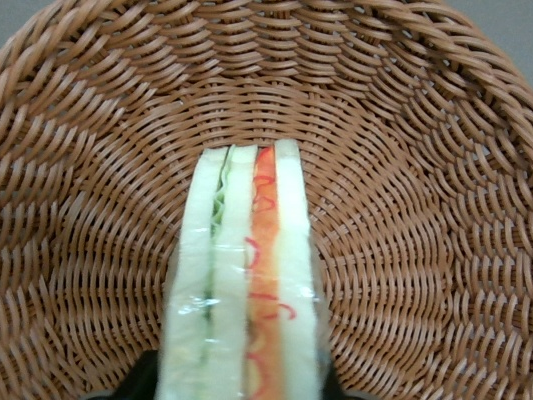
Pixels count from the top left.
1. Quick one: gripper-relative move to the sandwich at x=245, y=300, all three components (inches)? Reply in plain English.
0.2 in right, 1.5 in up and 1.0 in back to get there.
